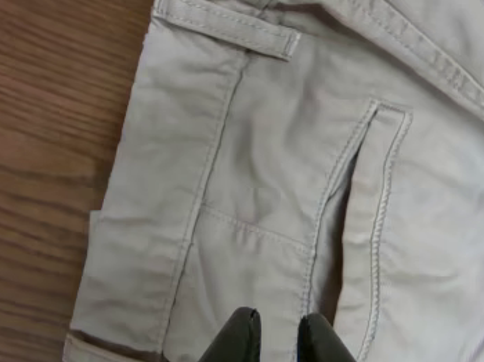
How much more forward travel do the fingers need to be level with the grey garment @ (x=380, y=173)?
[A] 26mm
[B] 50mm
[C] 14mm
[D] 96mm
[D]
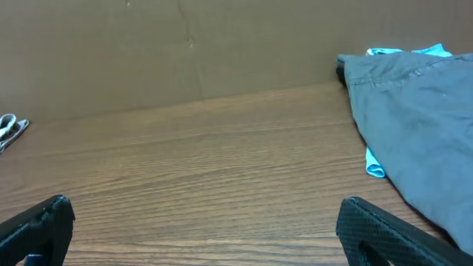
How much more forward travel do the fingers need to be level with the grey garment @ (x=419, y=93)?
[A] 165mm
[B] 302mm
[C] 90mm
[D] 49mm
[B]
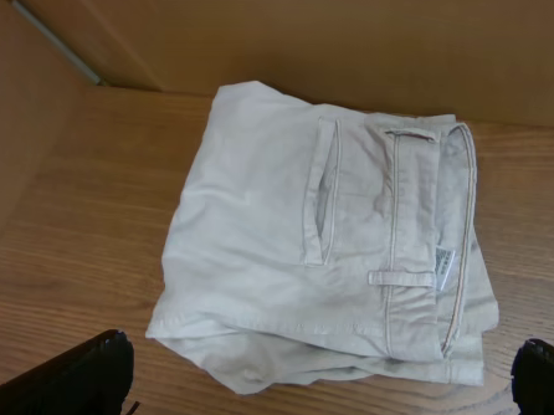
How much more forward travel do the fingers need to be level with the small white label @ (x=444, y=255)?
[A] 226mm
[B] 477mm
[A]
